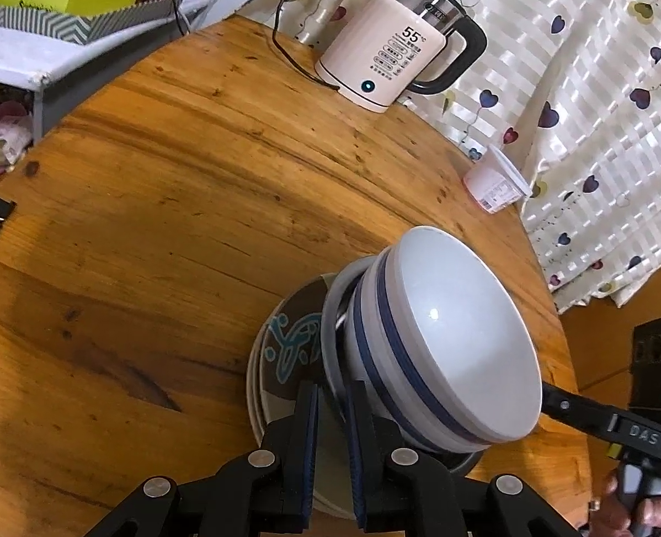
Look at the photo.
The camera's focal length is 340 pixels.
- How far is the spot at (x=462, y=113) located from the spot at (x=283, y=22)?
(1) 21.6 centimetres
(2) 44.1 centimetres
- 2
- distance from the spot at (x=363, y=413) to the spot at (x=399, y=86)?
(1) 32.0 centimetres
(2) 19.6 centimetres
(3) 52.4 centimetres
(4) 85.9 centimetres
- 3
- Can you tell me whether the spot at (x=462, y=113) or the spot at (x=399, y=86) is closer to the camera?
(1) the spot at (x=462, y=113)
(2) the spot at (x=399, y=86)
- 2
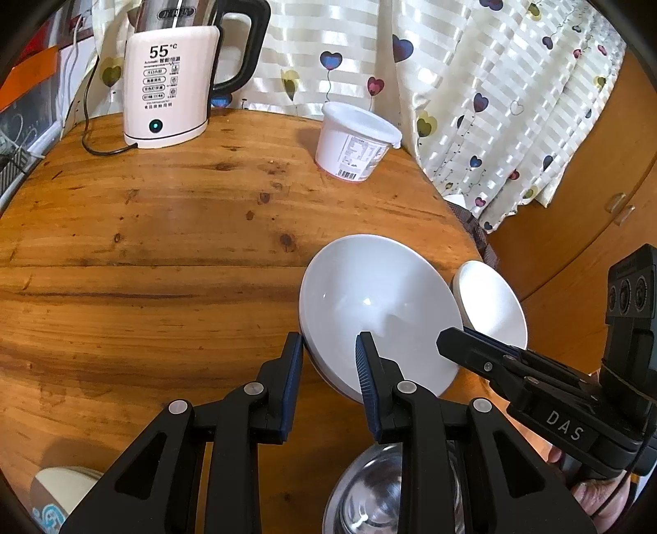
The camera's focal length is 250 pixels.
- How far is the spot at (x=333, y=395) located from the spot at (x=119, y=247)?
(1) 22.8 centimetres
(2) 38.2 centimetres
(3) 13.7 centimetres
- 1
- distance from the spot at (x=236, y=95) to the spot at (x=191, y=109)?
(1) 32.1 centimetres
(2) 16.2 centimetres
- 2
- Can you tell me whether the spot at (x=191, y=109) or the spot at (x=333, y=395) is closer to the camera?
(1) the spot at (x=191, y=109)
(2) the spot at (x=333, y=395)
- 2
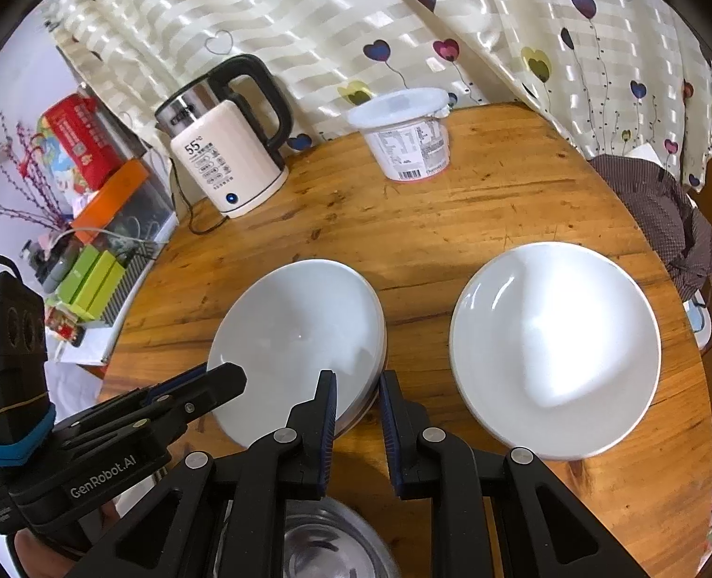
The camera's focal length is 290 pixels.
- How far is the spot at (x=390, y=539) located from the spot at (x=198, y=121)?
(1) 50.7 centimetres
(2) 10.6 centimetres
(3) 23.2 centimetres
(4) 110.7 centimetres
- 1
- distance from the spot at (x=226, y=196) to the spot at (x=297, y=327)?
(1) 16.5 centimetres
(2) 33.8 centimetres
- 2
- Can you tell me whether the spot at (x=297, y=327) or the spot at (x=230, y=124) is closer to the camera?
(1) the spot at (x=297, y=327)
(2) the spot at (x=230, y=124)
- 1
